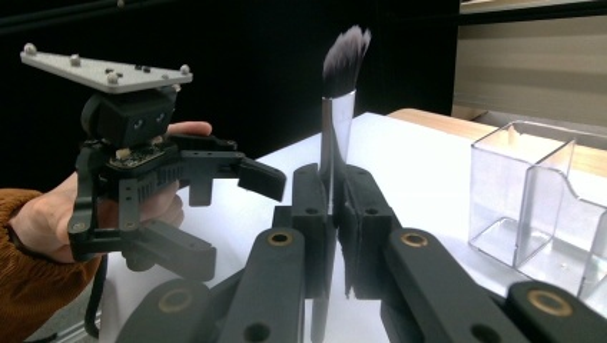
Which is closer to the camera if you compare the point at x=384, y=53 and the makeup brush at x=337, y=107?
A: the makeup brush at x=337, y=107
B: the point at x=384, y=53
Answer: A: the makeup brush at x=337, y=107
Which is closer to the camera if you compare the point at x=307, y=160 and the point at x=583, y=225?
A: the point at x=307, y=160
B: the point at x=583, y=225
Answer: B: the point at x=583, y=225
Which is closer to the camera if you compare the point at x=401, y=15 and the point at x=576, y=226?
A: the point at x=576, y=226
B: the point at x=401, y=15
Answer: A: the point at x=576, y=226
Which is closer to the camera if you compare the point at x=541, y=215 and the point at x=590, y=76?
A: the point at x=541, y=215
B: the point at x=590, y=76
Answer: A: the point at x=541, y=215
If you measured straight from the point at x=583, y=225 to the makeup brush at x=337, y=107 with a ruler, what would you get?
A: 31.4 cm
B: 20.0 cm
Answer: B: 20.0 cm
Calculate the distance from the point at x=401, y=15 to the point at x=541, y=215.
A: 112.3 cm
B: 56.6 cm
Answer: A: 112.3 cm
